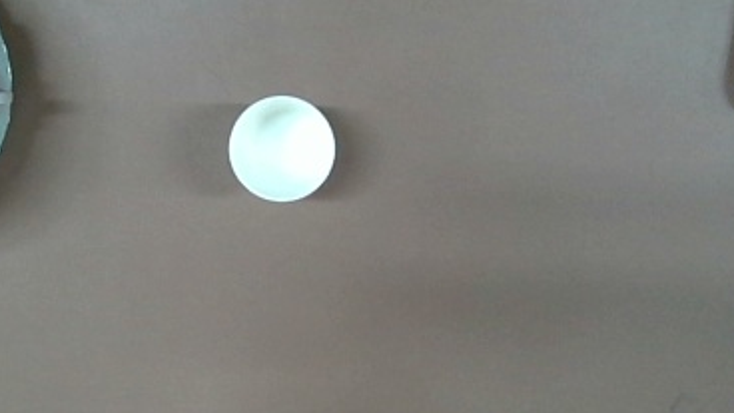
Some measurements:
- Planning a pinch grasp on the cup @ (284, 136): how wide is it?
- About 3.0 inches.
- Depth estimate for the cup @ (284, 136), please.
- About 22.5 inches.
